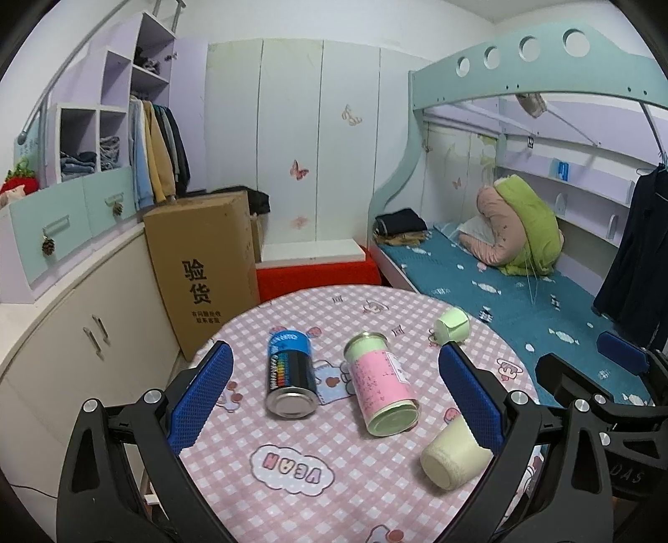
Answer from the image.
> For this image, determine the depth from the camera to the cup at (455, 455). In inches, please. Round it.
Around 7 in.
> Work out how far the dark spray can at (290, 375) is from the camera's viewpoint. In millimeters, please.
About 286 mm from the camera.
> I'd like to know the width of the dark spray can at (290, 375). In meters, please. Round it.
0.06 m, roughly.
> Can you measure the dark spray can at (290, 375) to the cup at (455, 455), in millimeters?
About 205 mm apart.
